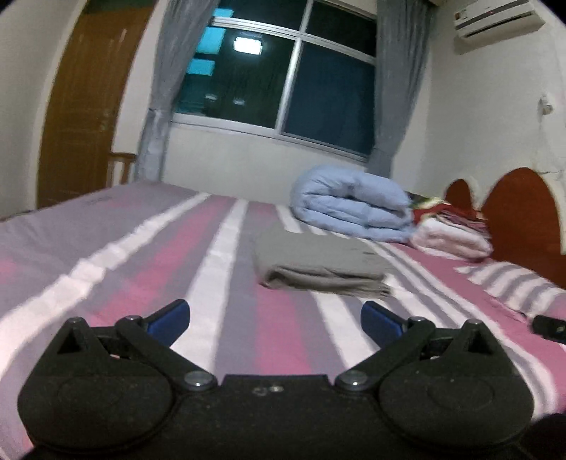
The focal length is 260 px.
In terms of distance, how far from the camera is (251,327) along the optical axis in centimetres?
31.1

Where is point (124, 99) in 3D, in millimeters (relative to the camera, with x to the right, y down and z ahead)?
(-1113, -1026, 1499)

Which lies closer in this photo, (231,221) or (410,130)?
(231,221)

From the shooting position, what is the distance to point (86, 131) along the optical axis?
58.50 inches

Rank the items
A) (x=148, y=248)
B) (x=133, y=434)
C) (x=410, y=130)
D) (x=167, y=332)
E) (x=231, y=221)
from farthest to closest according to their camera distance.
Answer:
(x=410, y=130) → (x=231, y=221) → (x=148, y=248) → (x=167, y=332) → (x=133, y=434)

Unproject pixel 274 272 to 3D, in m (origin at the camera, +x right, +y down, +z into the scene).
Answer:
(-0.004, 0.054, 0.444)

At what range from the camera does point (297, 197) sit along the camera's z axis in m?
1.062

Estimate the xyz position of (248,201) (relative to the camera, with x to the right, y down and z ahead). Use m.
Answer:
(-0.140, -0.191, 1.295)

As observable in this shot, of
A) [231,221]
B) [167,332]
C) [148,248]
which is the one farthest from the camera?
[231,221]

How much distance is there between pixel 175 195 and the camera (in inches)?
42.29

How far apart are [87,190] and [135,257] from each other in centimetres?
173.4

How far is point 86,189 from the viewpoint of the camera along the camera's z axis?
1607 millimetres

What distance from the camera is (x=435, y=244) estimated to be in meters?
1.034

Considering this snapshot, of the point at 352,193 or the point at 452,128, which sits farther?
the point at 452,128

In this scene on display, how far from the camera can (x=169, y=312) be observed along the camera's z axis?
112 millimetres

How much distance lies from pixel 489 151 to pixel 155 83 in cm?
218.5

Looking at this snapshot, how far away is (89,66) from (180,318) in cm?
232.7

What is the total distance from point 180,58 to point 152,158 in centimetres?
73.4

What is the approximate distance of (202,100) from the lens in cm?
167.4

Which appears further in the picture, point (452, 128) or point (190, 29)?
point (452, 128)

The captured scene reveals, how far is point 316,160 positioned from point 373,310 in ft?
6.110

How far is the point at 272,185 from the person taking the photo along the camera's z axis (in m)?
1.849

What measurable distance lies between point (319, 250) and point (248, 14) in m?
2.043
